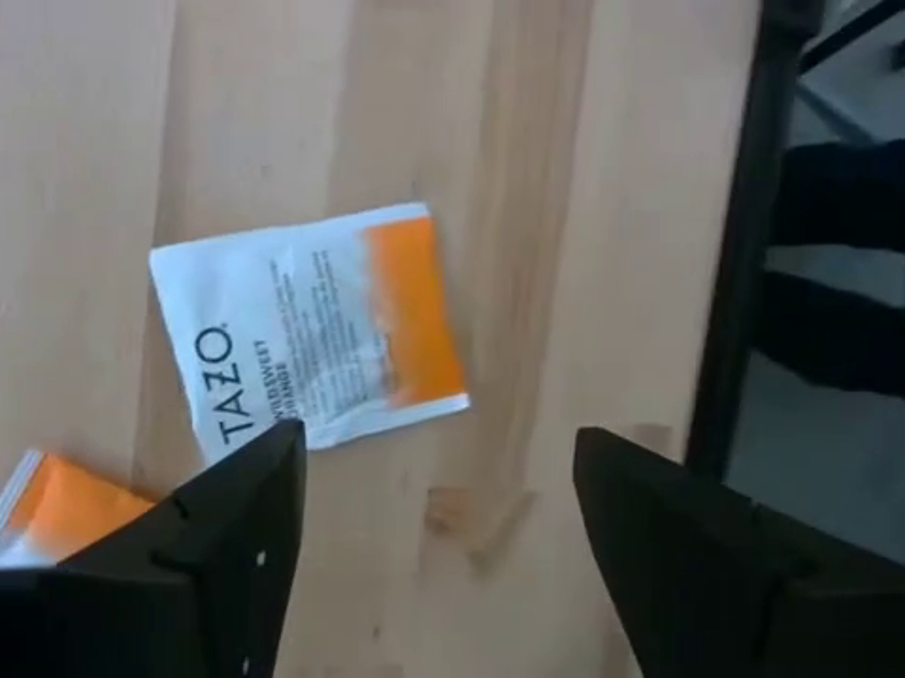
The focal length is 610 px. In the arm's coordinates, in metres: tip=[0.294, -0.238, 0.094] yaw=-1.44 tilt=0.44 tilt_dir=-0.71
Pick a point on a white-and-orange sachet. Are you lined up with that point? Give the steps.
White-and-orange sachet: at (310, 326)
Going straight down, the gripper lands at: (336, 389)
Gap right in the picture ≈ -0.009 m
Gap up in the picture ≈ 0.019 m
Picture right, in the arm's axes = (cos(yaw), sin(yaw)) = (cos(-1.44), sin(-1.44)) = (0.130, -0.991)
Picture up, in the arm's axes = (-sin(yaw), cos(yaw)) = (0.991, 0.130)
Move = gap right · picture right + gap up · picture up = -0.009 · (0.130, -0.991) + 0.019 · (0.991, 0.130) = (0.018, 0.011) m
Target = tip + move = (0.294, -0.238) + (0.018, 0.011) = (0.312, -0.227) m
Distance to move = √(0.018² + 0.011²) = 0.021 m
Lined up (within 0.02 m)? 0.021 ≥ 0.02, so no
